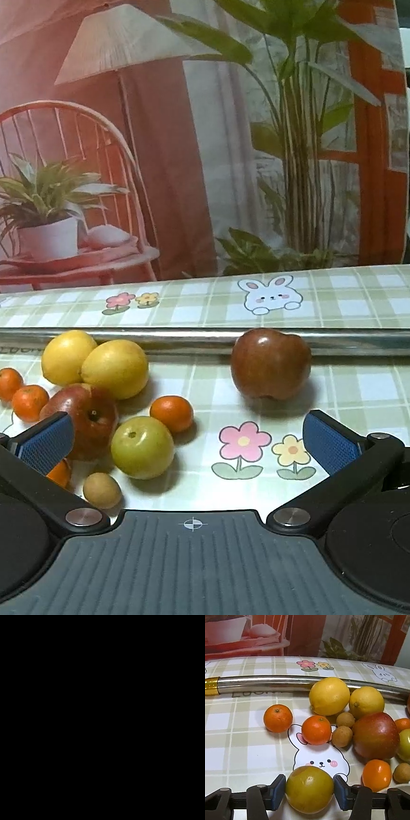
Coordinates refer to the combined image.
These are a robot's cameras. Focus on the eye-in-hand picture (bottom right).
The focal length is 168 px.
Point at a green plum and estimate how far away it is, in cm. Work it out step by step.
Position in the image: (309, 790)
Endpoints: (287, 779), (330, 800)
Size in the image = sqrt((330 - 287)^2 + (800 - 779)^2) = 48 px
True size ≈ 4.2 cm
Depth = focal length * true size / size in the image = 168 * 4.2 / 48 = 14.7 cm
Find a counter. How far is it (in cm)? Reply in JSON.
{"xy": [211, 733], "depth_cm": 20.3}
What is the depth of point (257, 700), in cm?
25.0
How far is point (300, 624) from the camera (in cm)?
45.6
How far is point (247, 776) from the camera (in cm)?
17.8
